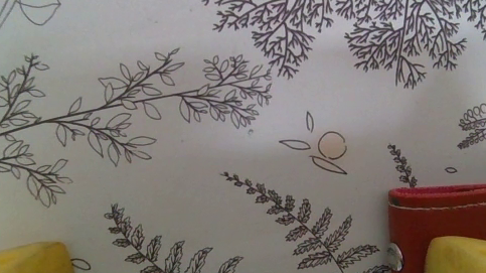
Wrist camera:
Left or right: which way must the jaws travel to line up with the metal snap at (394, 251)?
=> Right
